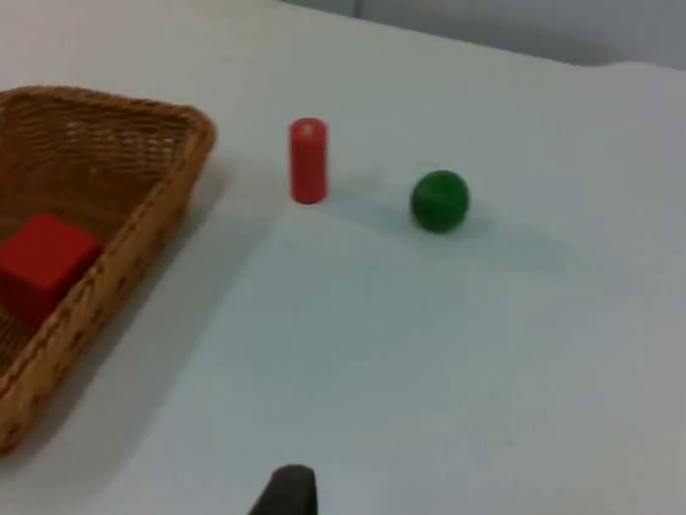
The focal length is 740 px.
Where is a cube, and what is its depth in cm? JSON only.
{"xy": [43, 261], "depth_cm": 44.8}
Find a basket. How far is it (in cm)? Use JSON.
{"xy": [92, 106], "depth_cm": 56.7}
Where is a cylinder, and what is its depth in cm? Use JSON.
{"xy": [308, 160], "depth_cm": 54.9}
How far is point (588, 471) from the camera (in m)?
0.428
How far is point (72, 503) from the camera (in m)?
0.412
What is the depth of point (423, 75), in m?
0.707
